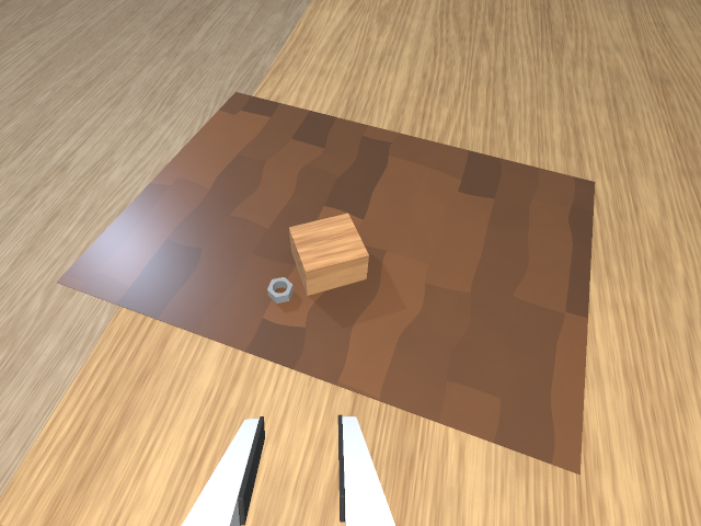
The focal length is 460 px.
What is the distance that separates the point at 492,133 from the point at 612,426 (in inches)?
13.91

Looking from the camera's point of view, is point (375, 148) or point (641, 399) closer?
point (641, 399)

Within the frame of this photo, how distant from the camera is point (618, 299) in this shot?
411mm

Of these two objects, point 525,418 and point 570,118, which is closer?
point 525,418

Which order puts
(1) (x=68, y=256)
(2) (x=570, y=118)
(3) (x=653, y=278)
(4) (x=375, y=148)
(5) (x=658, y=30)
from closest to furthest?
1. (3) (x=653, y=278)
2. (4) (x=375, y=148)
3. (2) (x=570, y=118)
4. (5) (x=658, y=30)
5. (1) (x=68, y=256)

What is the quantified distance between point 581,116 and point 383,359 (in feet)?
1.42

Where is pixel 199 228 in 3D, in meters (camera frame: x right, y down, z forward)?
(-0.147, -0.034, 0.444)

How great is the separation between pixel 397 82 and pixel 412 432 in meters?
0.46

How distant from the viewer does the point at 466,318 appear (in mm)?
393

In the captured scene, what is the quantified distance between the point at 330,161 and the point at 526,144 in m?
0.24

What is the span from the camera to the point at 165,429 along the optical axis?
0.33m

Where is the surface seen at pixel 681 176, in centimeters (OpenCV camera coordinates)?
(37.6, -9.7, 51.7)

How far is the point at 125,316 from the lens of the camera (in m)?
0.38

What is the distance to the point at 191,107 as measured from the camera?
1.62m

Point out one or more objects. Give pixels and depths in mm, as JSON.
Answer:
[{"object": "nut", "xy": [279, 284], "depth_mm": 401}, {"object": "block", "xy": [329, 253], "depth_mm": 386}]

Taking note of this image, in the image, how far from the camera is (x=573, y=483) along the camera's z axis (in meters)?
0.32

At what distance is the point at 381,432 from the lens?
0.33 metres

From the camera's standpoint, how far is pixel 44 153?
1.45m
